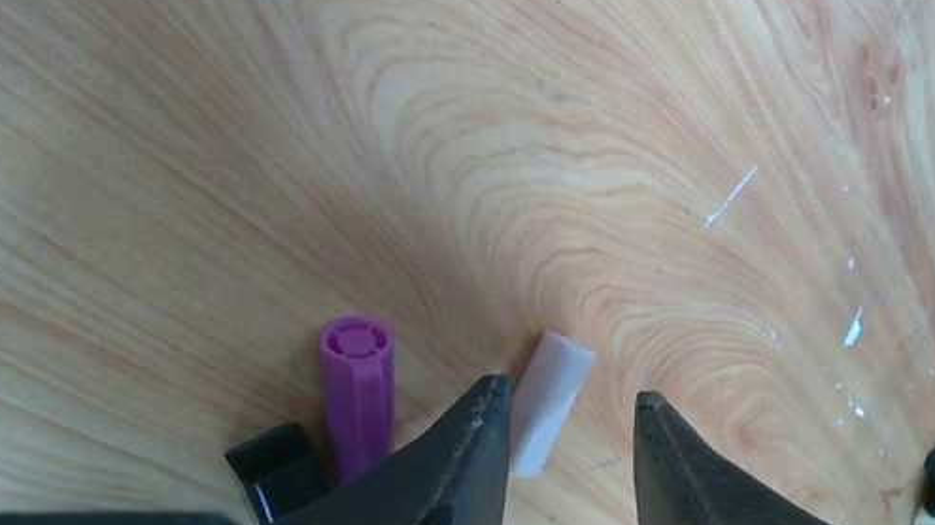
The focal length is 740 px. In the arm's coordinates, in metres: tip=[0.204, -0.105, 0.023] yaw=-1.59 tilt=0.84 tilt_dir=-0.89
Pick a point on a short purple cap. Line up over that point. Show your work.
Short purple cap: at (357, 344)
Where the gripper would land: (536, 385)
Gap right in the image ≈ -0.039 m
Gap up in the image ≈ 0.019 m
Image right, in the arm's axes = (cos(yaw), sin(yaw)) = (cos(-1.59), sin(-1.59)) = (-0.019, -1.000)
Image up, in the arm's axes = (-sin(yaw), cos(yaw)) = (1.000, -0.019)
Move = gap right * image right + gap up * image up = -0.039 * (-0.019, -1.000) + 0.019 * (1.000, -0.019) = (0.020, 0.039) m
New position = tip + move = (0.204, -0.105) + (0.020, 0.039) = (0.224, -0.066) m
Distance to move = sqrt(0.020^2 + 0.039^2) = 0.044 m
Already lined up (within 0.02 m)? 0.044 >= 0.02, so no
